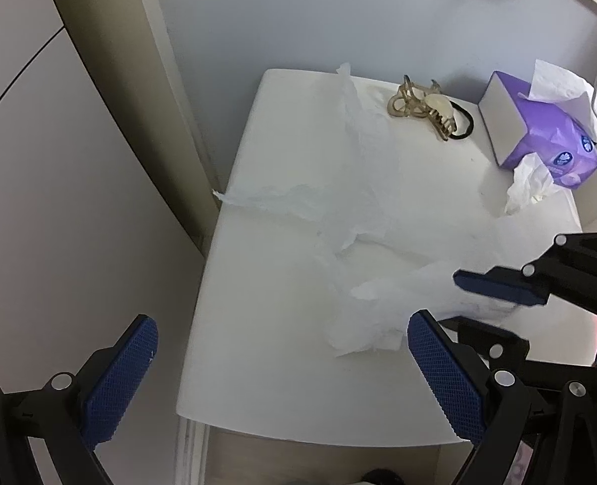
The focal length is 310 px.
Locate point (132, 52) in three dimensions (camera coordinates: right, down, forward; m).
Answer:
(-0.174, -0.201, 0.246)

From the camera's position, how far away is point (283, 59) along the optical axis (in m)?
0.299

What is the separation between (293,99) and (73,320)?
1.023ft

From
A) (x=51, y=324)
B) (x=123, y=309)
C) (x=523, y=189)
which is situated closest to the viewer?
(x=51, y=324)

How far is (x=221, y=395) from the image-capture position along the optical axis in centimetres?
18.0

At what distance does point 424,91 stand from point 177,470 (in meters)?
0.762

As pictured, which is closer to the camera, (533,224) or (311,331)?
(311,331)

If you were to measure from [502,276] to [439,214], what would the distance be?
0.336ft

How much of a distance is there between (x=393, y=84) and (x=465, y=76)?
94mm

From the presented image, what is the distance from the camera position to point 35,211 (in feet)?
0.585

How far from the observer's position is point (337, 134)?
26.7cm

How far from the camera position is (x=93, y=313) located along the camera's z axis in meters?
0.271

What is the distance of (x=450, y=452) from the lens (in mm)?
530

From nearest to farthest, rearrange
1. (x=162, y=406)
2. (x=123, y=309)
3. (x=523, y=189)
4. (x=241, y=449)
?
(x=523, y=189)
(x=123, y=309)
(x=162, y=406)
(x=241, y=449)

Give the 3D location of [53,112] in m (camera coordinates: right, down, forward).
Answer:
(-0.201, -0.106, 0.177)

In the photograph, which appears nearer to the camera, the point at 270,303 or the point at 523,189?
the point at 270,303

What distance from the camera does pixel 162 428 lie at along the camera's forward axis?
45.1cm

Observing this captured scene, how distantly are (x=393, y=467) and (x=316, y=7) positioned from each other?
88.8 centimetres

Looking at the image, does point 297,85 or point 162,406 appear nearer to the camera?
point 297,85

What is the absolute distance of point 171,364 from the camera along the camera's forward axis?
503 mm

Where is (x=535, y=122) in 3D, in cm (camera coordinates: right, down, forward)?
(22.3, -10.6, 20.7)

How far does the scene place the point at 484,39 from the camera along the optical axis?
0.231 meters

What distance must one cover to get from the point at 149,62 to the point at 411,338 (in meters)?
0.343
